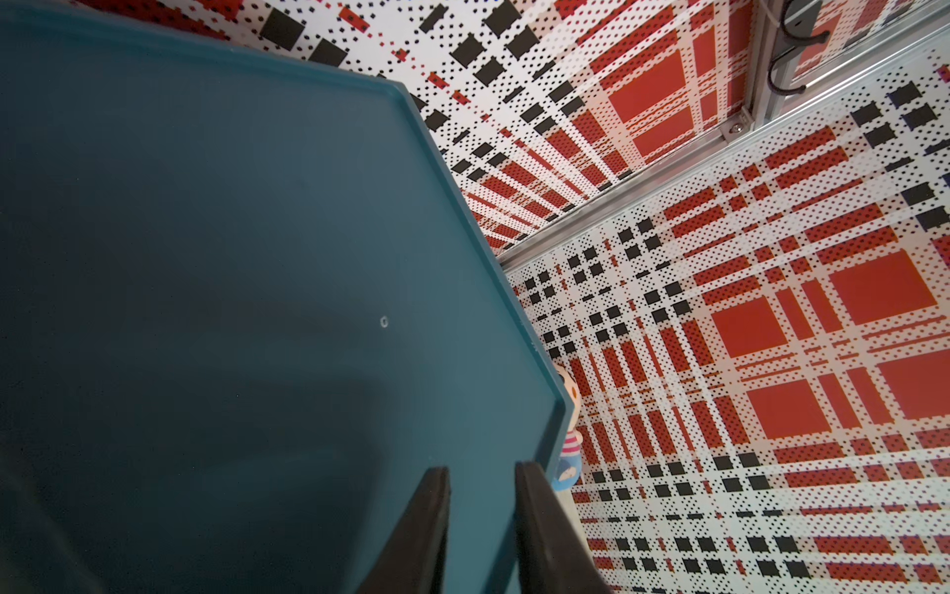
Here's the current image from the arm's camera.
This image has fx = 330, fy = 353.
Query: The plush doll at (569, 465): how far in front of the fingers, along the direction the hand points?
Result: approx. 25.8 centimeters
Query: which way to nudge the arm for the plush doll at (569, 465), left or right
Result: right
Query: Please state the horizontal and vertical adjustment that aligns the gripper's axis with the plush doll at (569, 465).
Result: right by 13.2 centimeters, then down by 33.1 centimeters
